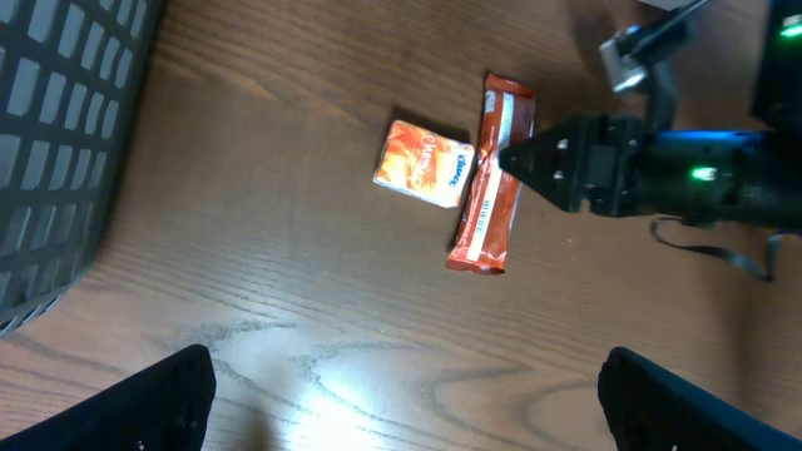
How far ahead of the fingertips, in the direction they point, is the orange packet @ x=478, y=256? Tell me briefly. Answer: Still 0.232 m.
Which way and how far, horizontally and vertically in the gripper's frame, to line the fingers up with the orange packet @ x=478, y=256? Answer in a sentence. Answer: It's 0.063 m to the right and 0.104 m down in the gripper's frame.
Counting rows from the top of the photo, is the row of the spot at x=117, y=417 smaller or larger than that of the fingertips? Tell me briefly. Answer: The row number is larger for the spot at x=117, y=417.
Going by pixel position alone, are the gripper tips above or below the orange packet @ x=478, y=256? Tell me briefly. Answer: The gripper tips appear below the orange packet @ x=478, y=256 in the photo.
